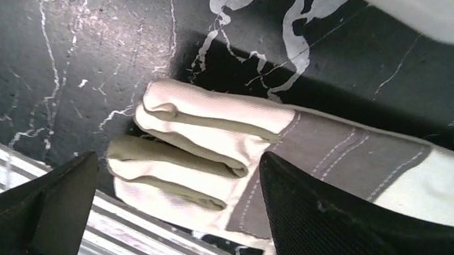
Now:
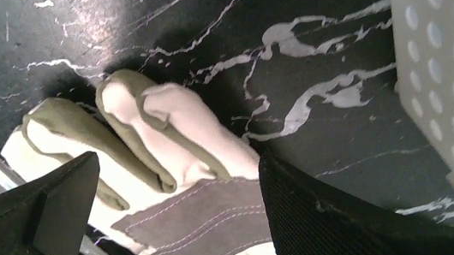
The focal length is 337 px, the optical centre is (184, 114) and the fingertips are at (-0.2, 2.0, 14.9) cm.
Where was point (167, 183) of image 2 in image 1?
[236, 167]
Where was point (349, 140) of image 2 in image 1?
[372, 39]
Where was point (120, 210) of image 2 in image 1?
[221, 210]
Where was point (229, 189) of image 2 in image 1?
[290, 148]
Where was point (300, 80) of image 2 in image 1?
[268, 19]
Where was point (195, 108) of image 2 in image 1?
[180, 89]
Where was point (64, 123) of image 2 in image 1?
[127, 151]
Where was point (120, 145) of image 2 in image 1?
[175, 150]
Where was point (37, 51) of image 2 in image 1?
[98, 115]
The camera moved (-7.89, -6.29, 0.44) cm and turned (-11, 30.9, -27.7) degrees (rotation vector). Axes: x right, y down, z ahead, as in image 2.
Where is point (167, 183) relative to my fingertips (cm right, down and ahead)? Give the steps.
Same point in image 1: (236, 167)
Lens distortion: small
Corrected for the turn = (236, 167) rotated by (11, -30.9, 27.7) degrees = (37, 77)
Parallax in x = 37 − 167 = -130 px
Pixels from centre = 37 − 184 = -147 px
Depth = (focal length × move right − pixels from centre × move ahead) / parallax = (337 × (-7.89) − (-147) × 0.44) / (-130) = (-2658.93 − (-64.68)) / (-130) = -2594.25 / (-130) = 20.0 cm
Right of the camera = (x − centre x) × depth / focal length = (167 − 184) × 20.0 / 337 = -1.0 cm
Down from the camera = (y − centre y) × depth / focal length = (183 − 114) × 20.0 / 337 = 4.1 cm
Offset = (right, down, depth) − fingertips = (-1.0, 4.1, 20.0) − (-0.2, 2.0, 14.9) = (-0.8, 2.1, 5.1) cm
Between the fingers? no
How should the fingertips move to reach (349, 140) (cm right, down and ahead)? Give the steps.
Same point in image 1: (372, 39)
Lens distortion: small
Corrected for the turn = (372, 39) rotated by (11, -30.9, 27.7) degrees = (208, 32)
Parallax in x = 208 − 349 = -141 px
Pixels from centre = 208 − 184 = 24 px
Depth = (focal length × move right − pixels from centre × move ahead) / parallax = (337 × (-7.89) − 24 × 0.44) / (-141) = (-2658.93 − 10.56) / (-141) = -2669.49 / (-141) = 18.9 cm
Right of the camera = (x − centre x) × depth / focal length = (349 − 184) × 18.9 / 337 = 9.3 cm
Down from the camera = (y − centre y) × depth / focal length = (140 − 114) × 18.9 / 337 = 1.5 cm
Offset = (right, down, depth) − fingertips = (9.3, 1.5, 18.9) − (-0.2, 2.0, 14.9) = (9.5, -0.5, 4.0) cm
Between the fingers? no
